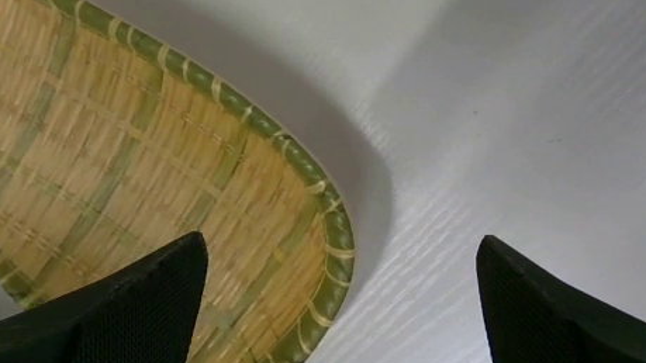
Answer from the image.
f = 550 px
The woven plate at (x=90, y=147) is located 6.7 inches from the end effector's fingertips.
